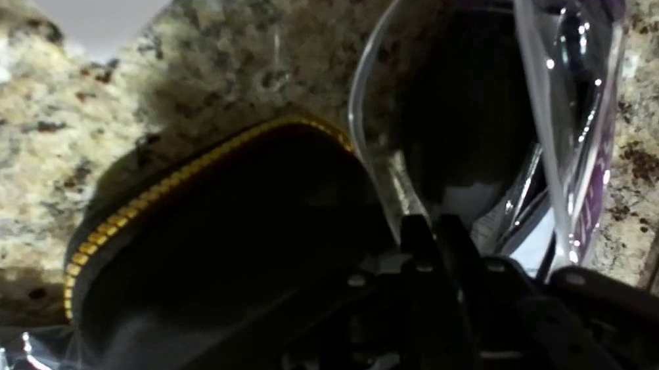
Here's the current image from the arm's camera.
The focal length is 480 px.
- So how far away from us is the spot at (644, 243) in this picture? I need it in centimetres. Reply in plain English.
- Somewhere near 24.7 cm.
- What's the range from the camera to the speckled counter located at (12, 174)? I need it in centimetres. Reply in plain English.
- It's about 14.8 cm away.
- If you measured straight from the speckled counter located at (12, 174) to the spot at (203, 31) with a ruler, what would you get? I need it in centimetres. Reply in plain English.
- approx 7.2 cm
